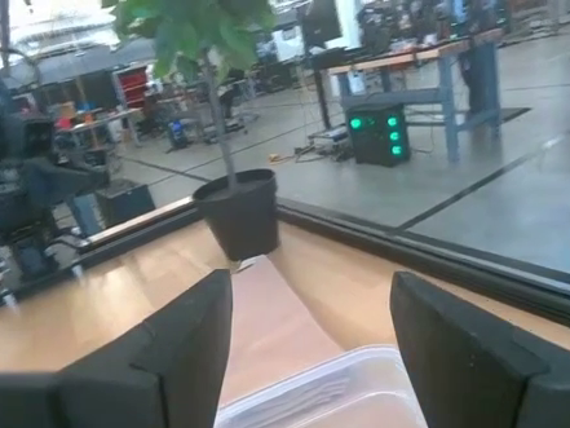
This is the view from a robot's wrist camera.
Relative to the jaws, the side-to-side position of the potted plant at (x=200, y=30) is 8.4cm to the left.
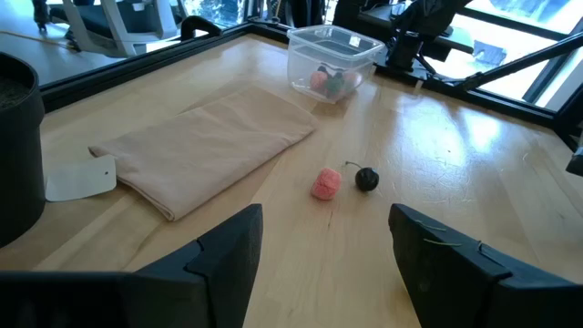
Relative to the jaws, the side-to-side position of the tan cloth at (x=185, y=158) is 11.4cm to the left.
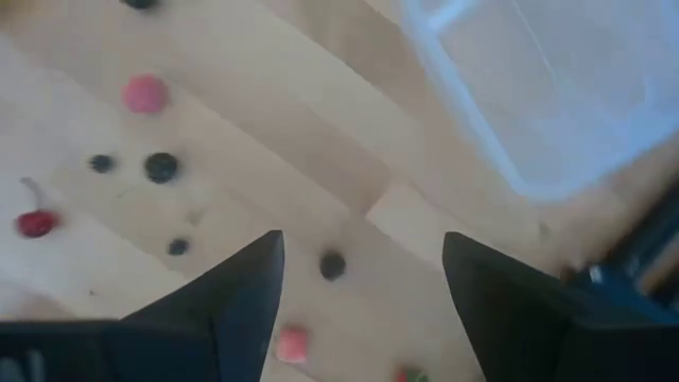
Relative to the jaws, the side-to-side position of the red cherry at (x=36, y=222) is 26.6cm to the left.
